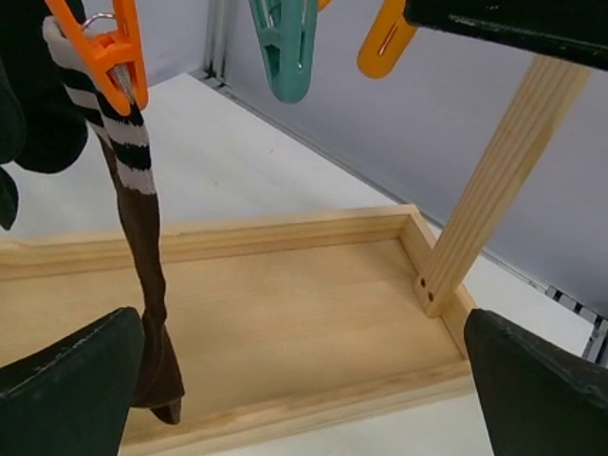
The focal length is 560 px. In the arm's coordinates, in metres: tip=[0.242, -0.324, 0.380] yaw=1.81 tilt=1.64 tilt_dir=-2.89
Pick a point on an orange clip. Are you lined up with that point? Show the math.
Orange clip: at (104, 50)
Where the gripper would land if lowered straight down: below the picture
Offset right in the picture ~ -0.076 m
Offset up in the picture ~ 0.094 m
Picture right, in the arm's axes = (cos(yaw), sin(yaw)) = (cos(1.81), sin(1.81)) = (-0.237, 0.972)
Picture up, in the arm's axes = (-sin(yaw), cos(yaw)) = (-0.972, -0.237)
Move = offset right * picture right + offset up * picture up = -0.076 * (-0.237, 0.972) + 0.094 * (-0.972, -0.237) = (-0.073, -0.096) m
New position = tip + move = (0.242, -0.324) + (-0.073, -0.096) = (0.169, -0.420) m
Length of the move = sqrt((-0.073)**2 + (-0.096)**2) = 0.121 m
Lined up (within 0.02 m)? 0.121 >= 0.02, so no
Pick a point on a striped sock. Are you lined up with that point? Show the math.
Striped sock: at (123, 135)
Where the gripper would land if lowered straight down: below the picture
Offset right in the picture ~ -0.070 m
Offset up in the picture ~ 0.092 m
Picture right, in the arm's axes = (cos(yaw), sin(yaw)) = (cos(1.81), sin(1.81)) = (-0.237, 0.972)
Picture up, in the arm's axes = (-sin(yaw), cos(yaw)) = (-0.972, -0.237)
Move = offset right * picture right + offset up * picture up = -0.070 * (-0.237, 0.972) + 0.092 * (-0.972, -0.237) = (-0.073, -0.090) m
New position = tip + move = (0.242, -0.324) + (-0.073, -0.090) = (0.169, -0.414) m
Length of the move = sqrt((-0.073)**2 + (-0.090)**2) = 0.116 m
Lined up (within 0.02 m)? 0.116 >= 0.02, so no
